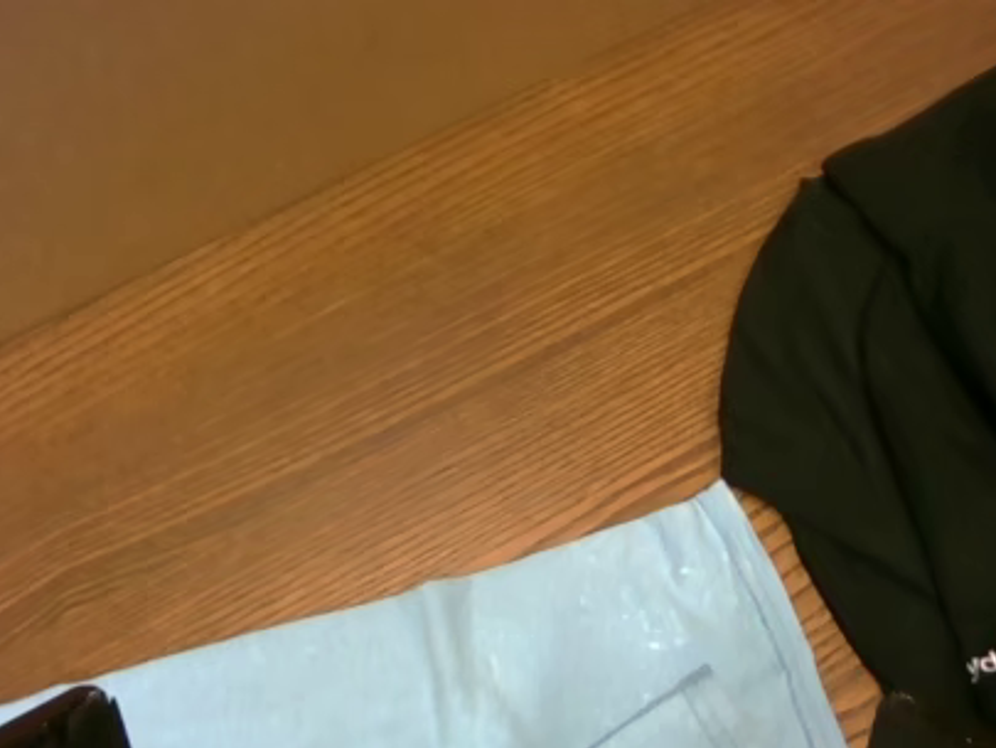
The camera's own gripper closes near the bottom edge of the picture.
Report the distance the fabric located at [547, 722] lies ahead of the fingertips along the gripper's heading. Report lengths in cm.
About 18.3 cm.
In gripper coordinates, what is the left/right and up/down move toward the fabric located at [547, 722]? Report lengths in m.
0.021 m to the right, then 0.175 m down.
